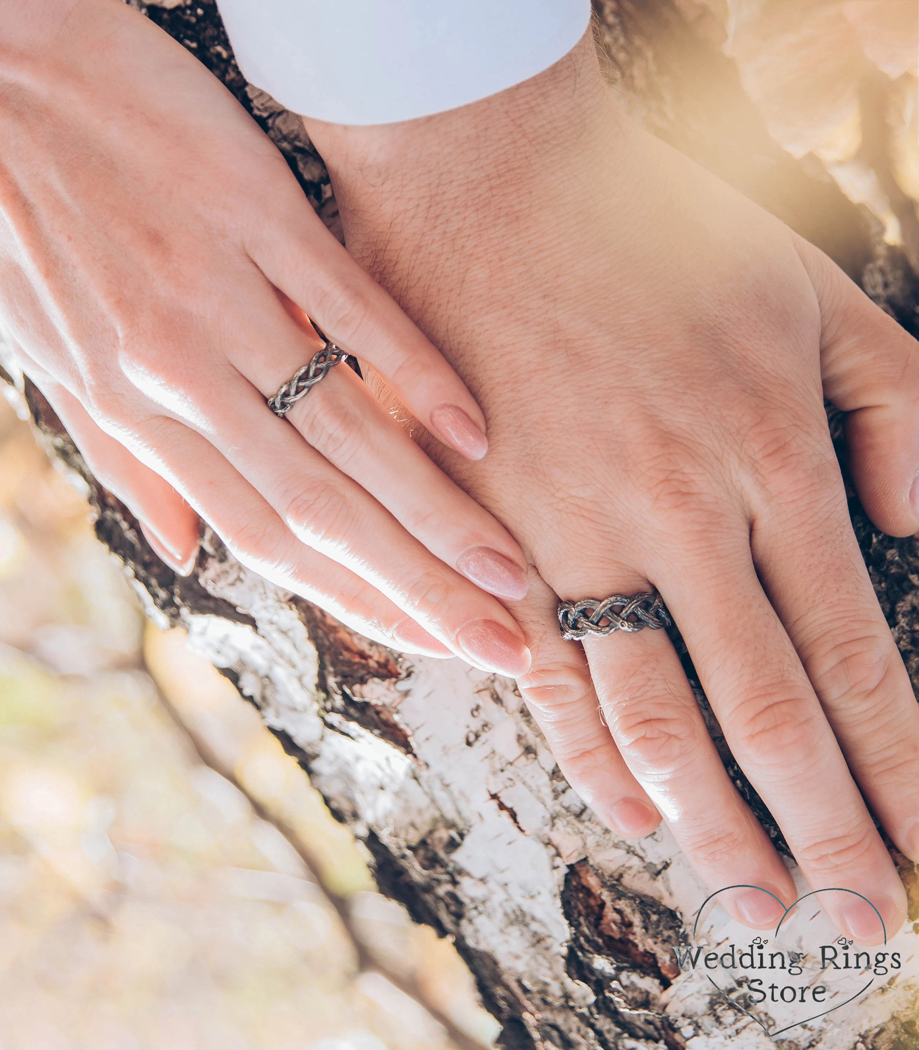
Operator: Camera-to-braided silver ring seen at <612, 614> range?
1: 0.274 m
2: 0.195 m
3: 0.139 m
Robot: 2: 0.195 m
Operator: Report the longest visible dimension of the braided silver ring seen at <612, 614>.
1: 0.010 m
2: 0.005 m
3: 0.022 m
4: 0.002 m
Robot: 3: 0.022 m
